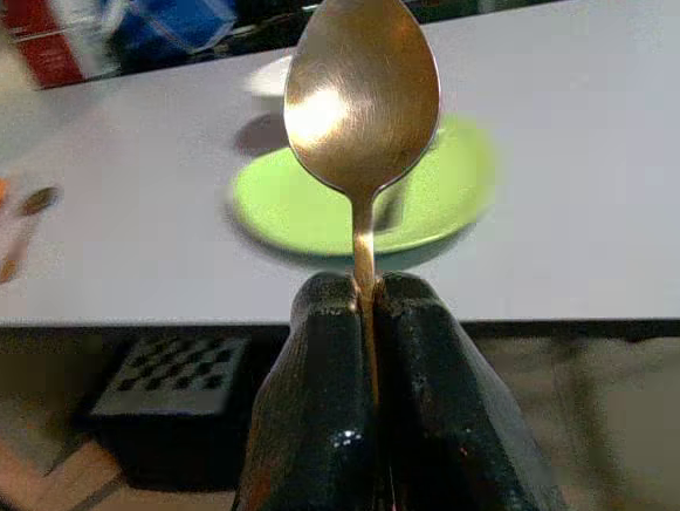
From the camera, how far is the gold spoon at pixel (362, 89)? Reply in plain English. It's roughly 121 millimeters from the lens.
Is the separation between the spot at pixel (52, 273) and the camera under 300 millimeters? No
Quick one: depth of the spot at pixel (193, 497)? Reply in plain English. About 913 millimeters.
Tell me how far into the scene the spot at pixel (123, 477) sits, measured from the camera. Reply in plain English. The camera is 976 millimeters from the spot at pixel (123, 477).
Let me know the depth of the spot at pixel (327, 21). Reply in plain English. Approximately 124 millimeters.
